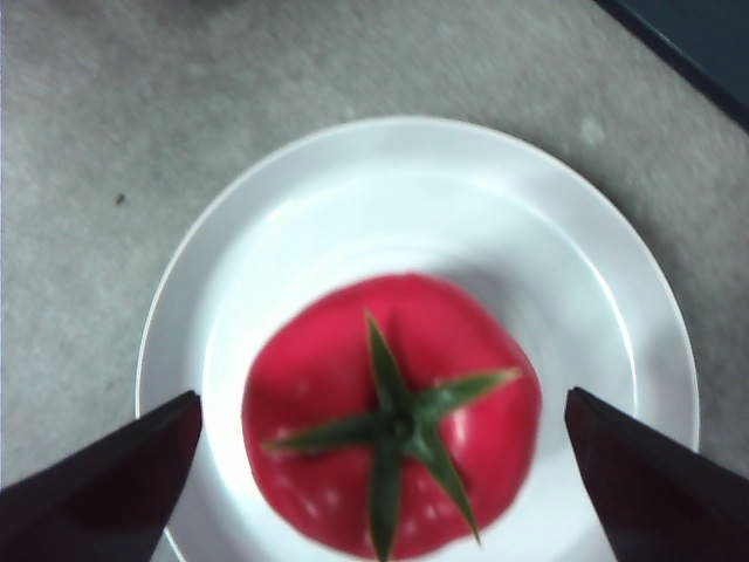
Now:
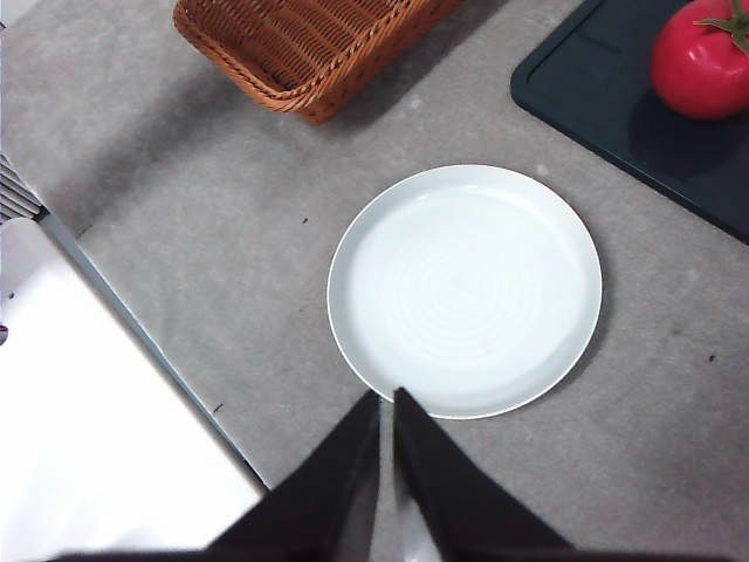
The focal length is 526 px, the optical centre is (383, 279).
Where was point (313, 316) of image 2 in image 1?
[130, 402]
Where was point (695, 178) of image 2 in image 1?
out of view
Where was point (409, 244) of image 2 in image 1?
[307, 277]
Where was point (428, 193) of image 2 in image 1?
[351, 170]
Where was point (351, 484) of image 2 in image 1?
on the gripper
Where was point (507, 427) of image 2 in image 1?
out of view
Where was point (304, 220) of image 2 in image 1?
[119, 200]
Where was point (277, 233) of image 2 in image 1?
[71, 222]
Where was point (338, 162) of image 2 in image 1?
[183, 76]
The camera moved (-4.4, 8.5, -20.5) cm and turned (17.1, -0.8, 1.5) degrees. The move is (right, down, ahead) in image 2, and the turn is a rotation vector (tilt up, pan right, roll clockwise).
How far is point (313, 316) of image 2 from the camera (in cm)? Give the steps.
In image 1: (130, 402)
Lens distortion: small
Corrected for the turn = (130, 402) rotated by (-17.1, 0.8, -1.5) degrees = (113, 592)
Disparity in y = 592 - 316 = 276 px
Pixels from centre = 592 - 279 = 313 px
Depth = (focal length · move down - pixels from centre · move ahead) / disparity = (526 · 8.5 - 313 · (-20.5)) / 276 = (4471 - (-6416.5)) / 276 = 10887.5 / 276 = 39.4 cm
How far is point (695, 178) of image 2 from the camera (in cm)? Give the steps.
In image 1: out of view, so can't triangulate
Estimated depth ≈ 36.2 cm
